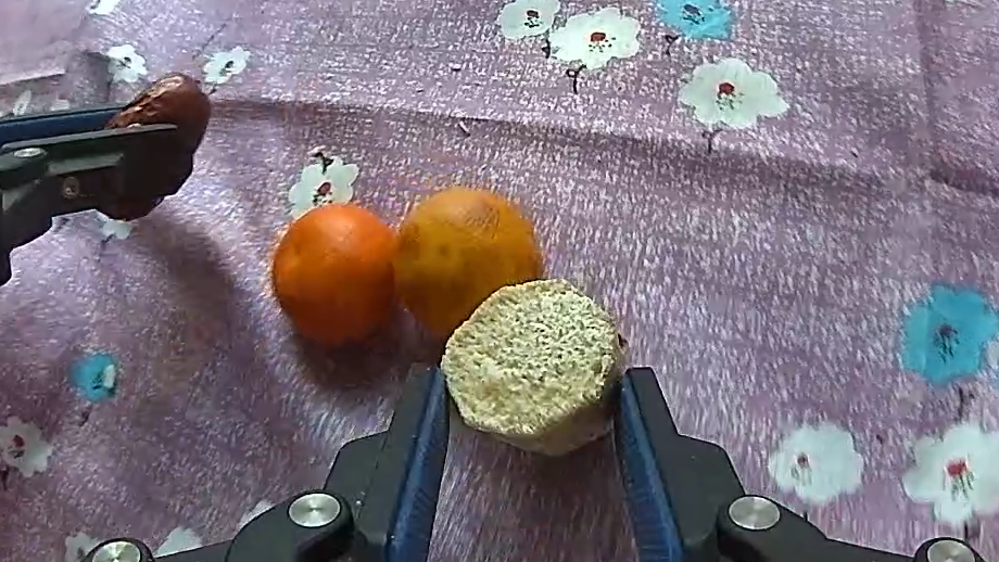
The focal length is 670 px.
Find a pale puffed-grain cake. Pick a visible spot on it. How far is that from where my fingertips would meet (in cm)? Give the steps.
Where the fingertips would meet: pixel (529, 392), depth ≈ 12.9 cm
Pale puffed-grain cake: pixel (535, 366), depth ≈ 11.6 cm
Ahead = object depth - fingertip depth = 11.6 - 12.9 = -1.3 cm
Right of the fingertips ≈ 0.1 cm
Down from the fingertips ≈ -0.9 cm
Total distance = √(ahead² + right² + down²) = √((-1.3)² + 0.1² + (-0.9)²) = 1.6 cm
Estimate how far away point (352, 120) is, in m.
0.194
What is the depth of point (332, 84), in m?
0.204
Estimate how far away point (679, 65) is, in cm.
17.4
